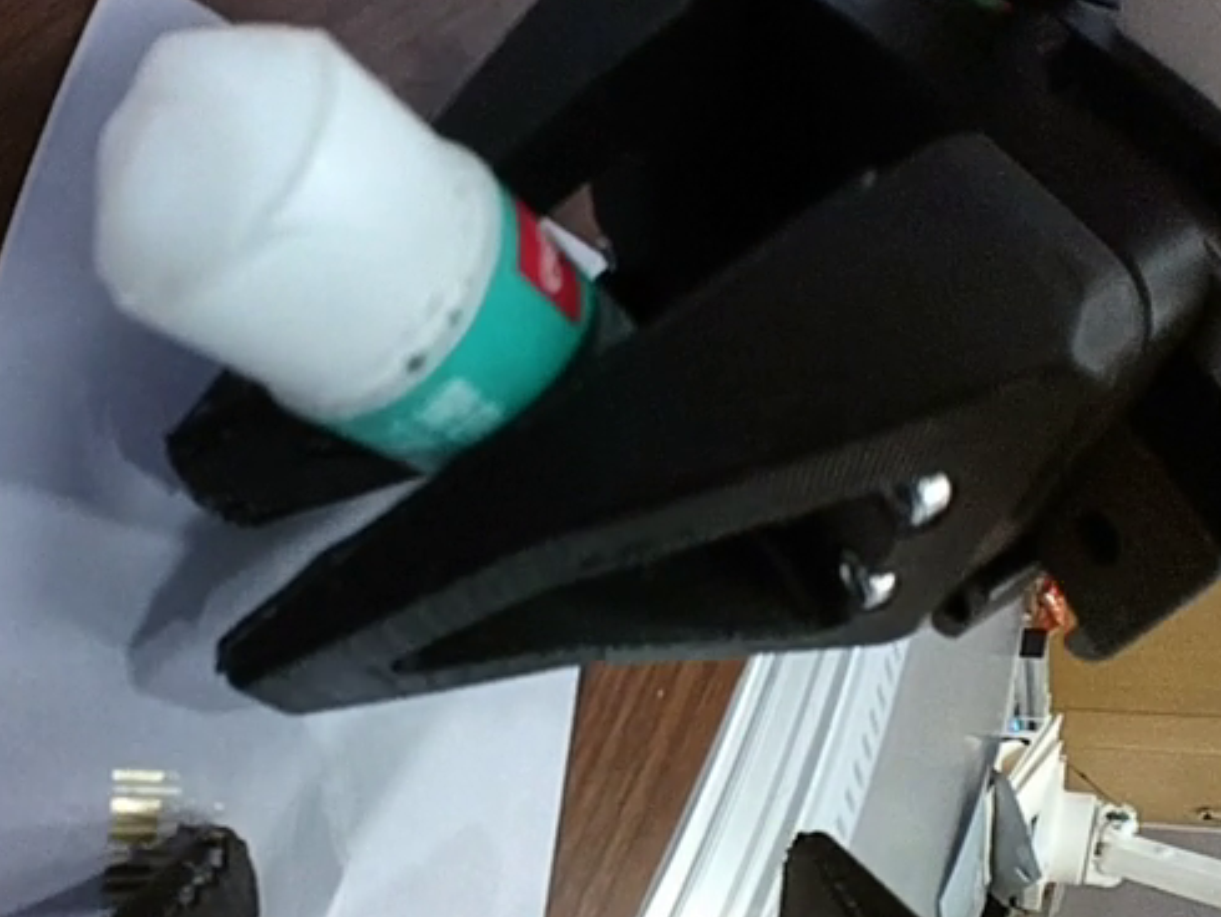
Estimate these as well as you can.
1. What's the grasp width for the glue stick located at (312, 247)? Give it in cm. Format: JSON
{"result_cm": 2.0}
